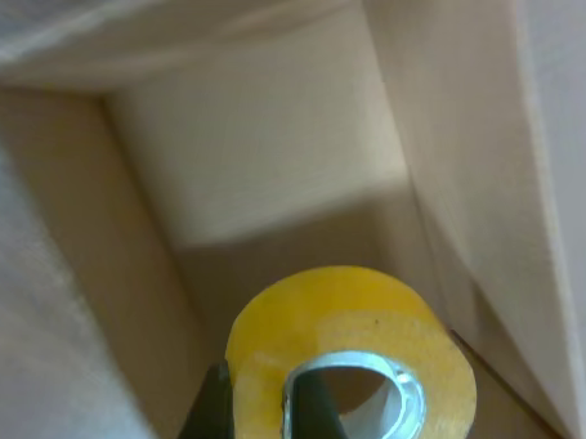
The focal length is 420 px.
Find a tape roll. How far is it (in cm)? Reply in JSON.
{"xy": [336, 310], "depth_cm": 8.5}
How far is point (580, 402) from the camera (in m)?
0.141
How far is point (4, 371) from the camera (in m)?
0.238
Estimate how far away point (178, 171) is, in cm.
20.9
